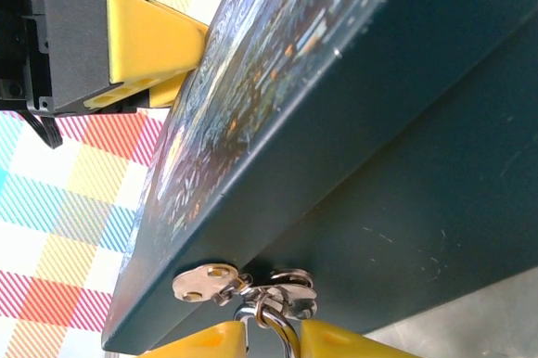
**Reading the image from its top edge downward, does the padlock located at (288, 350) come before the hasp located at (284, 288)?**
no

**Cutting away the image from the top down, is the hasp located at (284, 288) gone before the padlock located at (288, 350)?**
yes

